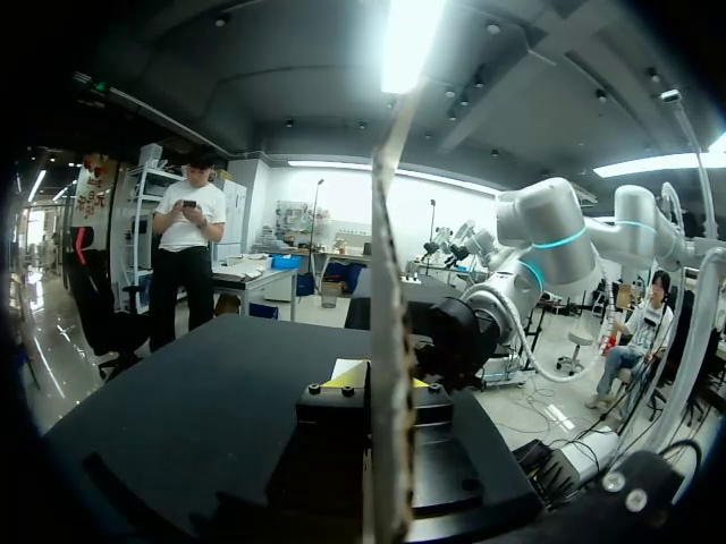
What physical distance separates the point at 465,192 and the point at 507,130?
1.845 m

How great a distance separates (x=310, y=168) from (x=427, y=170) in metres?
2.429

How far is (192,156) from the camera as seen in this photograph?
0.972 metres

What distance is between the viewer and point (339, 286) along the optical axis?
397.0 cm

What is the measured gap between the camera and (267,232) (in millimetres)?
4367

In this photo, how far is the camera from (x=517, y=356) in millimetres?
1537

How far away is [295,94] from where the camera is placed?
9.204 feet

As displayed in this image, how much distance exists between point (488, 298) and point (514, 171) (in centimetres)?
548.1

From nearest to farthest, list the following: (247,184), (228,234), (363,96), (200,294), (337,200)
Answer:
(200,294)
(363,96)
(228,234)
(247,184)
(337,200)

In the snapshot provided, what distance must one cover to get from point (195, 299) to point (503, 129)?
4652mm

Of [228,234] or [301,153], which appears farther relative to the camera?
[301,153]

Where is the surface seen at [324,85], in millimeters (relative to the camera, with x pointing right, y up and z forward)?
(-727, 2890, 2604)

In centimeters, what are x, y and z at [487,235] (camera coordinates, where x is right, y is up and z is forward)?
(67.7, 27.1, 130.0)

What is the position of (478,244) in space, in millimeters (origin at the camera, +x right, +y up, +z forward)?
(624, 217, 1328)

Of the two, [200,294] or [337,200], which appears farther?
[337,200]

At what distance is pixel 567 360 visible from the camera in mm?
1808

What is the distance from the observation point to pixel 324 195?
4628mm

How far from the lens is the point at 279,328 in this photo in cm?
65.1

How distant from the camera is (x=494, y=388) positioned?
62.80 inches

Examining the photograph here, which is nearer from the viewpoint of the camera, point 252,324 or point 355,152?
point 252,324

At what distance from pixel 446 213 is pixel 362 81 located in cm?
315.7

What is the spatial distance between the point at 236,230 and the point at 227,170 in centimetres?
140.9

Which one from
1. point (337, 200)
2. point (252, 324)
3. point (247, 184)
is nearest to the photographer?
point (252, 324)
